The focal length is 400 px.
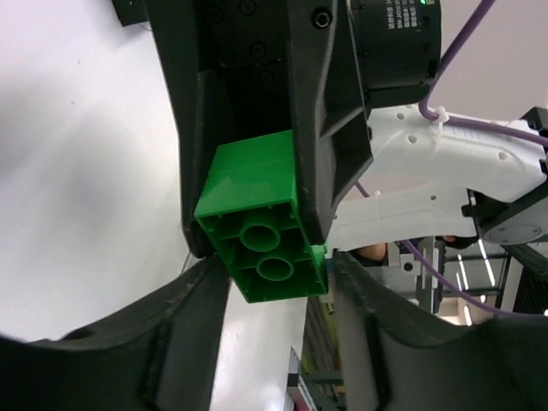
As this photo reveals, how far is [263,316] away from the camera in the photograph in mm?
786

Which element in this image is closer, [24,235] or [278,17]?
[278,17]

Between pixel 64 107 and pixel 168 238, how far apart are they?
0.627 feet

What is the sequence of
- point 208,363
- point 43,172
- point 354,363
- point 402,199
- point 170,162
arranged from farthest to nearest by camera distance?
point 170,162 → point 402,199 → point 43,172 → point 208,363 → point 354,363

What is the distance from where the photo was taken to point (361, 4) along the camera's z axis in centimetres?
23.4

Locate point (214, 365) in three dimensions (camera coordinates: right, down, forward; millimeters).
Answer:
(-19, 50, 123)

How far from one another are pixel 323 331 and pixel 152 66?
4629 mm

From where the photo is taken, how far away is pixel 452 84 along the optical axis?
0.655 meters

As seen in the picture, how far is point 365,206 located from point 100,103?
12.12 inches

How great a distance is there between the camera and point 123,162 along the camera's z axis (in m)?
0.413

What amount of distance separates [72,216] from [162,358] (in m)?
0.305

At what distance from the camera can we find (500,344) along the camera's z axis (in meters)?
0.032

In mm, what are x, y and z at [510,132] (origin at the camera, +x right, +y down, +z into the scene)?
(206, -64, 332)

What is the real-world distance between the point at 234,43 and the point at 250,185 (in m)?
0.077

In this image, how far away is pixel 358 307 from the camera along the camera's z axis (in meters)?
0.088

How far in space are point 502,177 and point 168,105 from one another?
1.293 feet

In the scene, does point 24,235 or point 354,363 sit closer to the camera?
point 354,363

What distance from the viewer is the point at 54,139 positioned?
331 millimetres

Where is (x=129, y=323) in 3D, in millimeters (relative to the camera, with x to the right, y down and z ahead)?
(-29, 24, 81)

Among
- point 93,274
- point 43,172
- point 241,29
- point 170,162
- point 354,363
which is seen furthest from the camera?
point 170,162

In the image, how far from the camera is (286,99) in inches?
7.02

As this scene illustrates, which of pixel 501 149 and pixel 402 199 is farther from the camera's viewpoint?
pixel 402 199

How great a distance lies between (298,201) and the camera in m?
0.118
